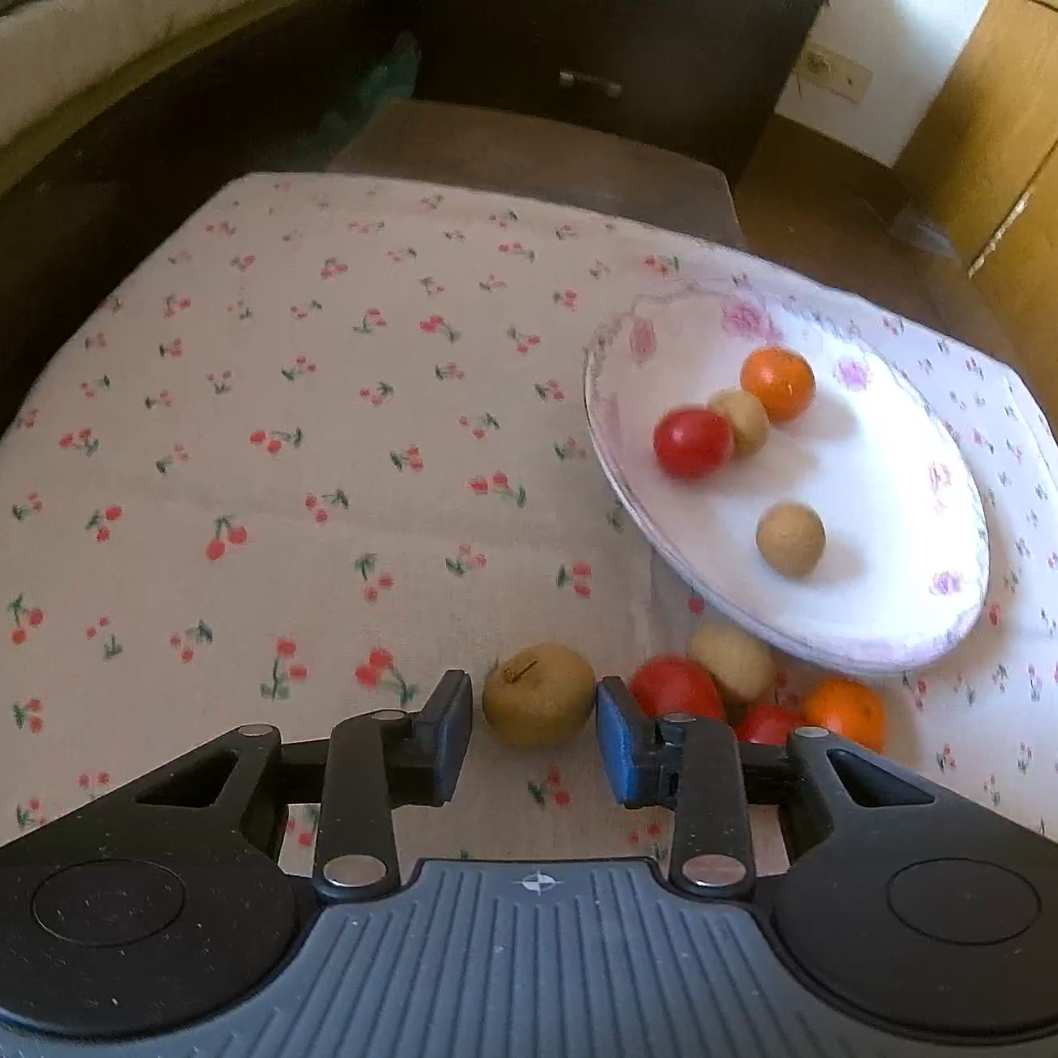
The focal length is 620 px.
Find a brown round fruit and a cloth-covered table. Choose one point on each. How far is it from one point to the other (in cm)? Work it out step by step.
Brown round fruit: pixel (537, 692), depth ≈ 15.1 cm
Cloth-covered table: pixel (255, 487), depth ≈ 18.6 cm
Difference across the image ≈ 10.9 cm
Depth difference = 18.6 - 15.1 = 3.5 cm
Straight-line distance = sqrt(difference across the image^2 + depth difference^2) = sqrt(10.9^2 + 3.5^2) = 11.4 cm
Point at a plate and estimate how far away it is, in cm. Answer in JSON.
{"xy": [865, 487], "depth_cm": 24.1}
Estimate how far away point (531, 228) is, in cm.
29.6
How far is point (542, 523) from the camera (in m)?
0.20
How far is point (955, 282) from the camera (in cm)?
83.2
